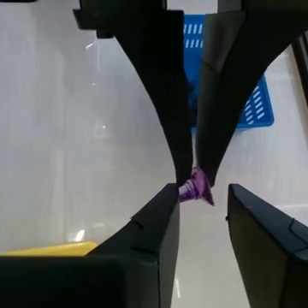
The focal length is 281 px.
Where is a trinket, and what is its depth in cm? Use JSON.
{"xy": [195, 185], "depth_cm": 12.2}
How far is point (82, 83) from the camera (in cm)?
36.2
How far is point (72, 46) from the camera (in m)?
0.374
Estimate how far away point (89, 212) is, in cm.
32.1
